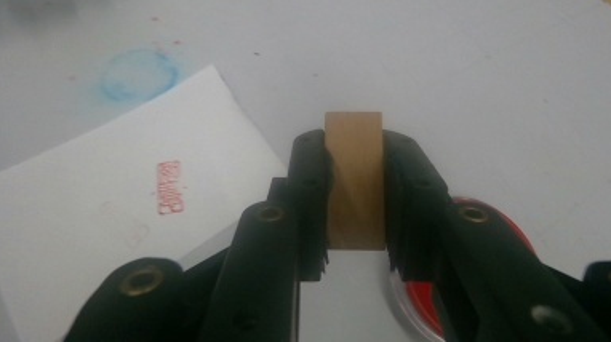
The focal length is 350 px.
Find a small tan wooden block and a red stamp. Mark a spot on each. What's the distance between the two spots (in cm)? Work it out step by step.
Small tan wooden block: pixel (354, 136), depth ≈ 10.1 cm
Red stamp: pixel (170, 197), depth ≈ 19.5 cm
Gap across the image ≈ 10.0 cm
Depth gap = 19.5 - 10.1 = 9.4 cm
Total distance = √(gap across the image² + depth gap²) = √(10.0² + 9.4²) = 13.7 cm
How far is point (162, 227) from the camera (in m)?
0.188
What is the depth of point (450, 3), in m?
0.294
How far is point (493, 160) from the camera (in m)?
0.228
